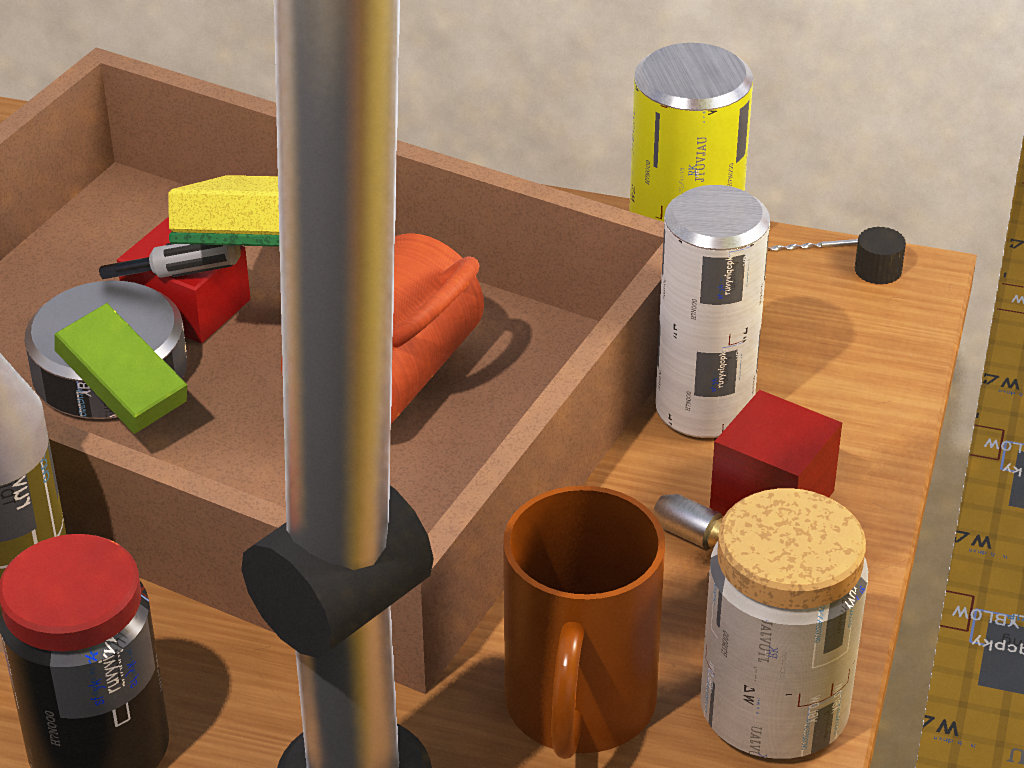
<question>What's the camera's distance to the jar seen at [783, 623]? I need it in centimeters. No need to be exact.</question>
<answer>98</answer>
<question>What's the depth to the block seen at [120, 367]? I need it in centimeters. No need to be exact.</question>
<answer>118</answer>
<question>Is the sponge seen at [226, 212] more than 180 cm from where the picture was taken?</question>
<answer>No</answer>
